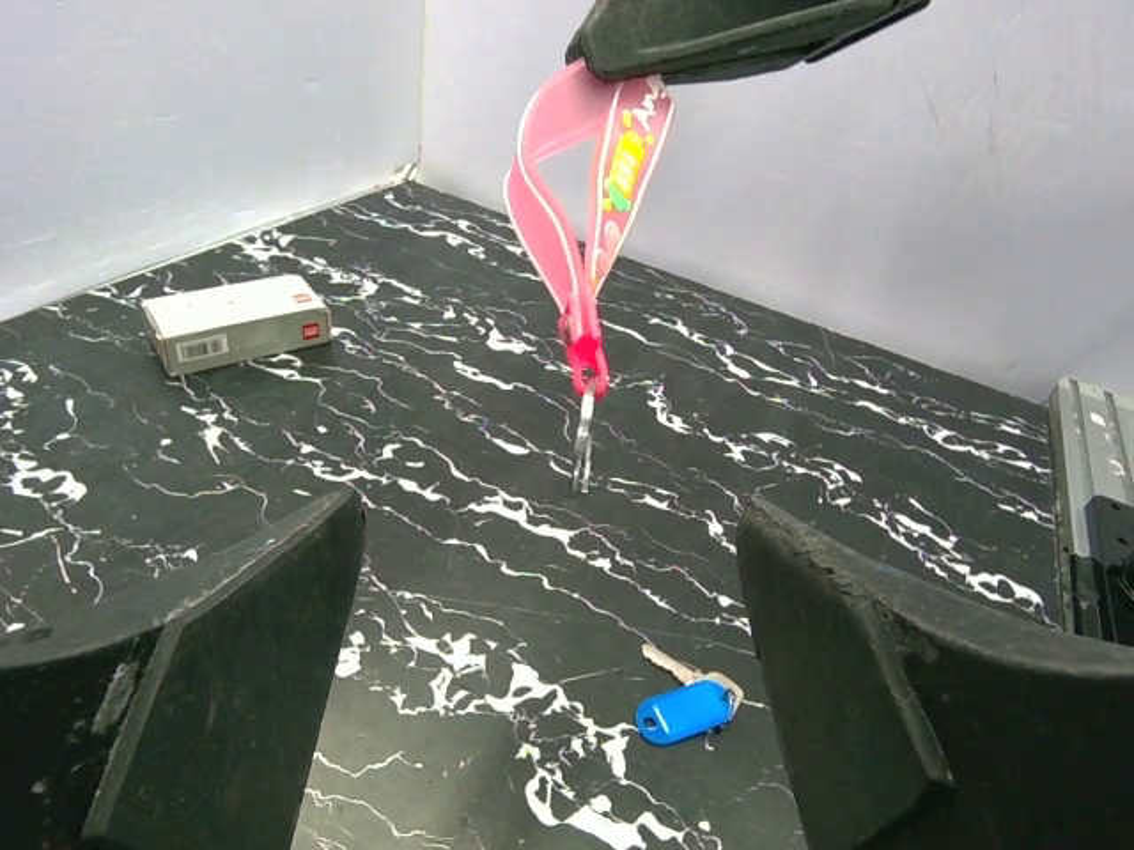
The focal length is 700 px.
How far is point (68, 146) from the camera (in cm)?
51.6
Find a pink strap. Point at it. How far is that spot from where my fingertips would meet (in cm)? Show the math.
Where the fingertips would meet: pixel (545, 518), depth ≈ 14.9 cm
Pink strap: pixel (576, 107), depth ≈ 18.0 cm
Forward = object depth - fingertip depth = 18.0 - 14.9 = 3.1 cm
Right of the fingertips ≈ 0.8 cm
Down from the fingertips ≈ -10.3 cm
Straight-line distance = sqrt(forward^2 + right^2 + down^2) = sqrt(3.1^2 + 0.8^2 + (-10.3)^2) = 10.8 cm
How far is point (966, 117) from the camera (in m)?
0.579
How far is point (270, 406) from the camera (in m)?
0.458
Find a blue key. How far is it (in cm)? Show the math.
Location: (695, 709)
Edges: (639, 728), (733, 696)
Apparent size = sqrt((733 - 639)^2 + (728 - 696)^2) = 99 px
Real size ≈ 4.8 cm
Distance = focal length * real size / apparent size = 700 * 4.8 / 99 = 33.9 cm
